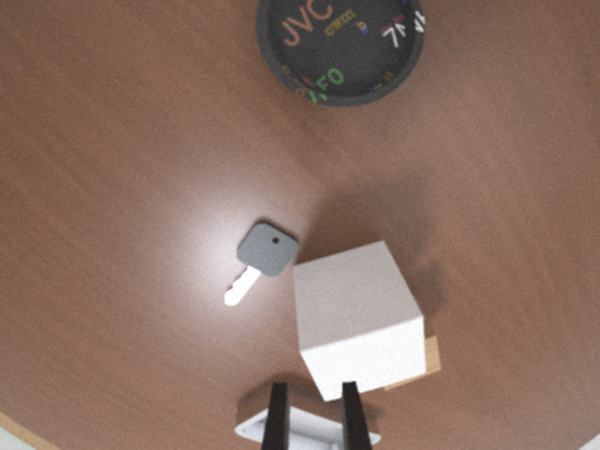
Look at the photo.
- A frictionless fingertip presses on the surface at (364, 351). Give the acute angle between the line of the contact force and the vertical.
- 0 deg
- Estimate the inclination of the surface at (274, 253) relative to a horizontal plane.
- 0 deg
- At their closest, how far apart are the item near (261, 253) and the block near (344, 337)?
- 0.4 centimeters
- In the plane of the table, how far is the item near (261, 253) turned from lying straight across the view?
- 55 deg
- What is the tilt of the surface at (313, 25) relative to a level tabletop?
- 0 deg
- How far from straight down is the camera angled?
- 28 deg
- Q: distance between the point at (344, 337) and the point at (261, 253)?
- 6.8 centimeters
